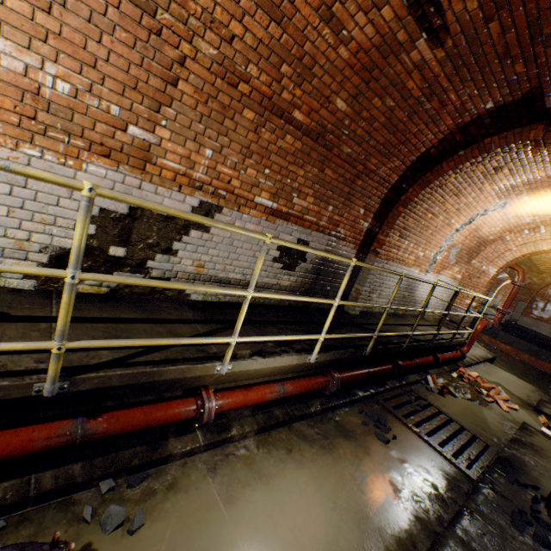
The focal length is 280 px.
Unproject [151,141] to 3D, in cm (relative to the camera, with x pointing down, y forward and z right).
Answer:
(-132, 273, -122)

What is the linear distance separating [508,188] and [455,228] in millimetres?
1409

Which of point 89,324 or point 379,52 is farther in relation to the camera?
point 379,52

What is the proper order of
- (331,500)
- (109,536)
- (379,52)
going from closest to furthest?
(109,536), (331,500), (379,52)

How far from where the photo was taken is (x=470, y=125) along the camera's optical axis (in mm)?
4047

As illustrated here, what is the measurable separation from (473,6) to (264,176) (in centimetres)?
251

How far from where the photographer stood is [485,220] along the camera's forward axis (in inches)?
287

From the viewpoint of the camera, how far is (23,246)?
8.14 feet

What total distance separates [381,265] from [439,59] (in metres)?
3.83

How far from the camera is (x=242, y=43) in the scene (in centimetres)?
259

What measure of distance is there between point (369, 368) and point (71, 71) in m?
5.20

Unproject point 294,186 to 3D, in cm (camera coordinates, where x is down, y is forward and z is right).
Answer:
(-127, 391, 28)

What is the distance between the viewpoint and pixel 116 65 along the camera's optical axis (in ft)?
7.64

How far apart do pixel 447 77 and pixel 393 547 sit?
4.96m

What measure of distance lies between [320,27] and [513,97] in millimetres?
2743

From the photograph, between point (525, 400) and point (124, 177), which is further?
point (525, 400)

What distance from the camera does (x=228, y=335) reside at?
3.08 m

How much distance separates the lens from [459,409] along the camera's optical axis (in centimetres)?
557

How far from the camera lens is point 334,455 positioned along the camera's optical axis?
328 centimetres

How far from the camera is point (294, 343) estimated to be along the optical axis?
3482 millimetres

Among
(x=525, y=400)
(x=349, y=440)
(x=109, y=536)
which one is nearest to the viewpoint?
(x=109, y=536)

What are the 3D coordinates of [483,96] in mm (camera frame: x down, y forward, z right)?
(-2296, 3541, 2672)

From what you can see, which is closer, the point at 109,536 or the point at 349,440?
the point at 109,536
